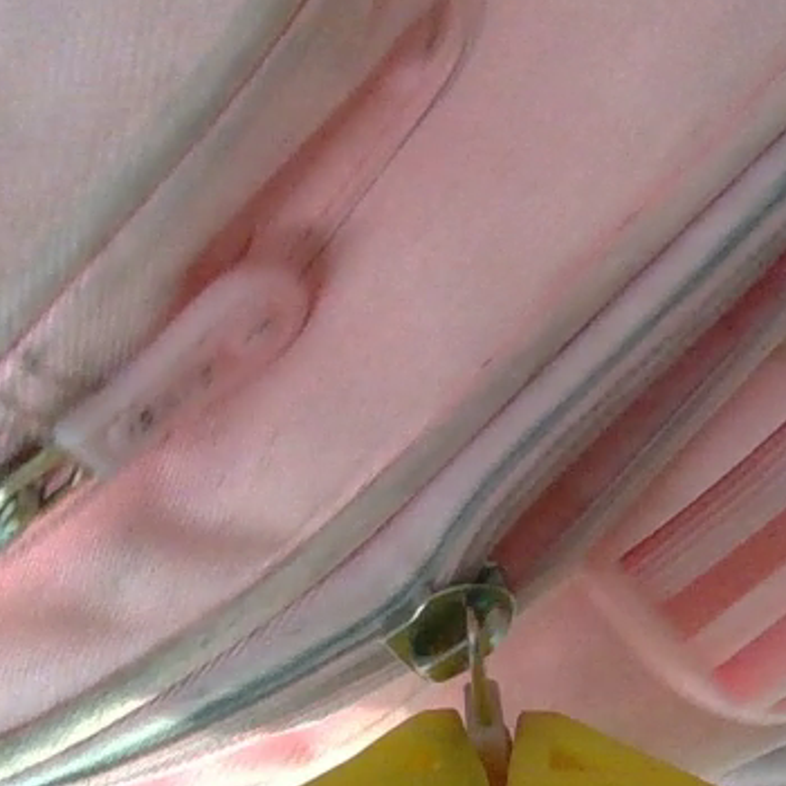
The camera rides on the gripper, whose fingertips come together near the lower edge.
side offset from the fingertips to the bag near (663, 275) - 0.7 in to the right
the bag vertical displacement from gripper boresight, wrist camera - 1.8 in up
